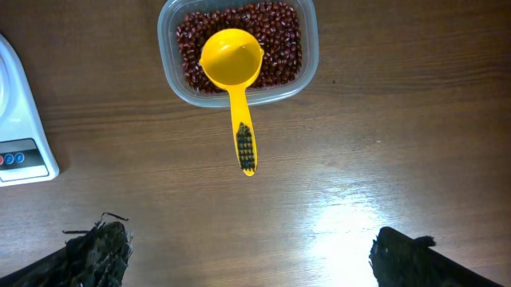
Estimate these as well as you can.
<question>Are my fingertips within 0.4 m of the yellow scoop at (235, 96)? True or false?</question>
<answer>true</answer>
